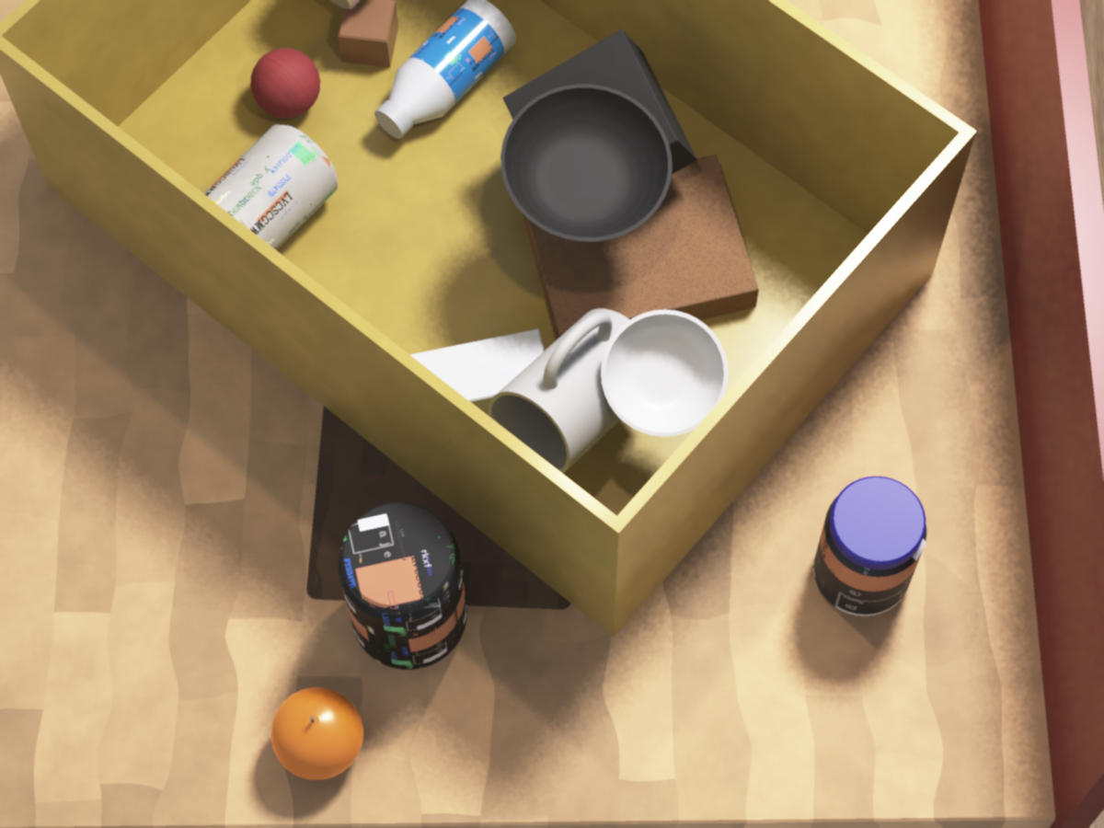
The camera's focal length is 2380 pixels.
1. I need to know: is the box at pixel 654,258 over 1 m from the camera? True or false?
true
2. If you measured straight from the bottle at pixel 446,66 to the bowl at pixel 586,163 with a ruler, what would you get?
0.2 m
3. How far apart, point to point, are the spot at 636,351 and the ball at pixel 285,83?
0.4 m
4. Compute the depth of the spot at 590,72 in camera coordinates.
1.8 m
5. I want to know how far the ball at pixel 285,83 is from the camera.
1.9 m
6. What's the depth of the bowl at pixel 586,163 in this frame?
1.8 m
